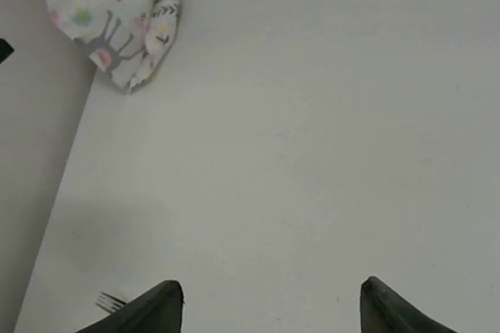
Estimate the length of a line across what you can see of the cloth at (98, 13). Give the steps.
True size ≈ 19.6 cm
Opposite edges: (49, 13), (178, 13)
Size in pixels = 178 − 49 = 129 px
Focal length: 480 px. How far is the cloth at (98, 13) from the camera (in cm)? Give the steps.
Distance = focal length × true size ÷ size in pixels = 480 × 19.6 ÷ 129 = 72.9 cm
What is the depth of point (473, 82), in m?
0.46
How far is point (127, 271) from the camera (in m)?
0.64
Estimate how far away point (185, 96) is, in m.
0.66
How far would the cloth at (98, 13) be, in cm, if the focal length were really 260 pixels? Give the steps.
Distance = focal length × true size ÷ size in pixels = 260 × 19.6 ÷ 129 = 39.5 cm
